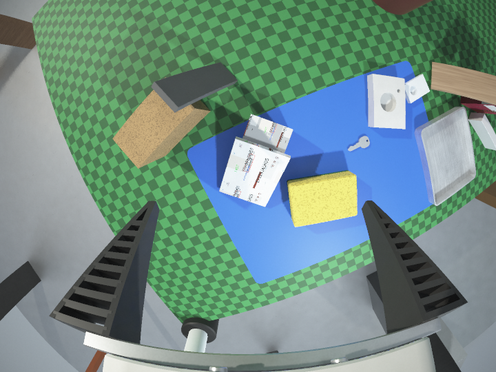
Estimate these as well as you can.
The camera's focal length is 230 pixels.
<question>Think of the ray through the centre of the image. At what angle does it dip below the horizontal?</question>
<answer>about 74 degrees</answer>
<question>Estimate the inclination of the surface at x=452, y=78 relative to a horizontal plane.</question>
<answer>about 43 degrees</answer>
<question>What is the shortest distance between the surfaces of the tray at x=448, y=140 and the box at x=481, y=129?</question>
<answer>about 24 mm</answer>
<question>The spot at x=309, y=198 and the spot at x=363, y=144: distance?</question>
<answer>about 138 mm</answer>
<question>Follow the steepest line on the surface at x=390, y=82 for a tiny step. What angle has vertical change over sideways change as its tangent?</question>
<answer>about 0 degrees</answer>
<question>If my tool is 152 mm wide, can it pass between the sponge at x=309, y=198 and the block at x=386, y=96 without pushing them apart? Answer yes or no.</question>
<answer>no</answer>
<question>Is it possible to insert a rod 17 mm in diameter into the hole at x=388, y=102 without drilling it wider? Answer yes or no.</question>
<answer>yes</answer>
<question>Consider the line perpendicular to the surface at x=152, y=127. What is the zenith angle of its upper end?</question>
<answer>about 0 degrees</answer>
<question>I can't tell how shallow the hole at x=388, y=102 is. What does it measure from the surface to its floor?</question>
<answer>about 12 mm</answer>
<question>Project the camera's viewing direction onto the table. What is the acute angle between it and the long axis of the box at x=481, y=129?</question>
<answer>about 62 degrees</answer>
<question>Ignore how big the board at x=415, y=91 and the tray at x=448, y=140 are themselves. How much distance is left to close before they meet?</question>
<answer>about 51 mm</answer>
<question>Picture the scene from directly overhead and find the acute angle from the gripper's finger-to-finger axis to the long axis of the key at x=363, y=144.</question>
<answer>about 27 degrees</answer>
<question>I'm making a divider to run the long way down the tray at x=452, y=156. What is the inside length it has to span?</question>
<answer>about 163 mm</answer>
